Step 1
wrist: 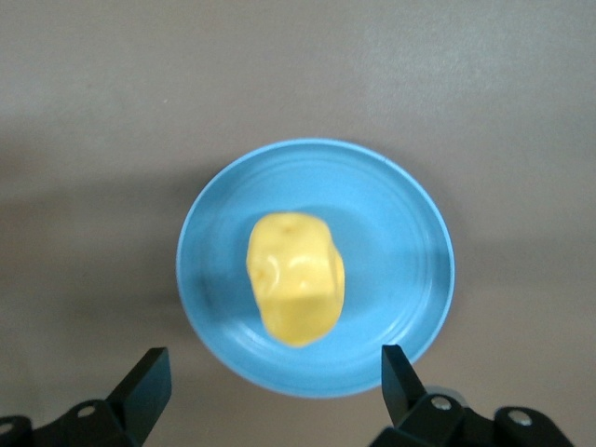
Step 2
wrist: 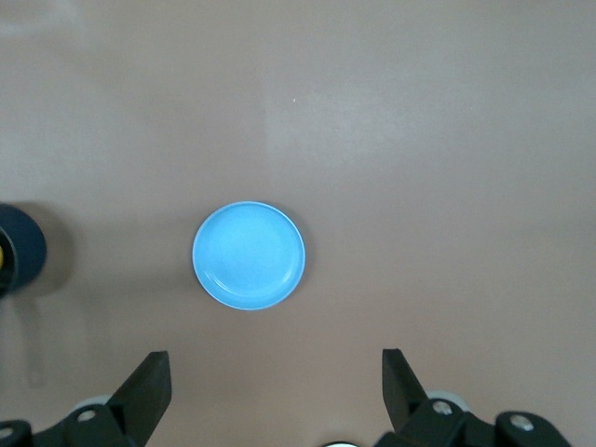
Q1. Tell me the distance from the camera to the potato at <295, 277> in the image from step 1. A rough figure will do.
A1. 237 millimeters

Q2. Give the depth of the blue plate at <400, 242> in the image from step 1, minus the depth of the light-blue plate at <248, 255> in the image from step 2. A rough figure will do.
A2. -393 millimeters

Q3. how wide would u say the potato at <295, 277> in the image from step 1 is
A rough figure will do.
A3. 67 millimeters

